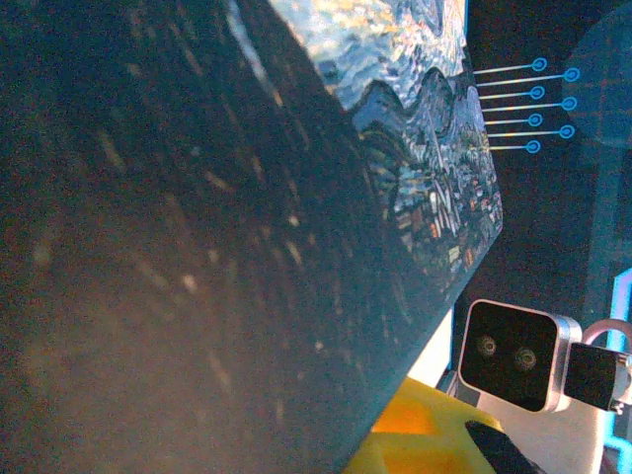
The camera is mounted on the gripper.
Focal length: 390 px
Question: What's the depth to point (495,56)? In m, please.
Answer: 0.552 m.

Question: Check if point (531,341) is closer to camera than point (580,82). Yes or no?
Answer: Yes.

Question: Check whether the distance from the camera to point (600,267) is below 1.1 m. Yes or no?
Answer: Yes.

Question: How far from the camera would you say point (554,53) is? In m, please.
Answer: 0.514 m.

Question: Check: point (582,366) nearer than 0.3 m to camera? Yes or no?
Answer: Yes.

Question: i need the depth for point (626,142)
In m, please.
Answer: 0.488 m.

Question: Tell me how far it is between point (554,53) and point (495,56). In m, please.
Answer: 0.075 m.

